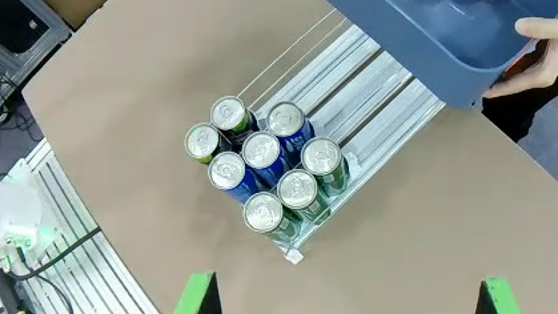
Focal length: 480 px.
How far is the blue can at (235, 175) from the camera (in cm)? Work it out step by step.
Actual size ~ 4.4 cm
Edge pixels: (222, 189), (246, 165)
Size in pixels = sqrt((246 - 222)**2 + (189 - 165)**2) = 34 px
Distance from the camera = focal length * actual size / size in pixels = 480 * 4.4 / 34 = 62.1 cm
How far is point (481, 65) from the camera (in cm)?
54.4
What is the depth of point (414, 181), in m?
0.733
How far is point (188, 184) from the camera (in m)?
0.775
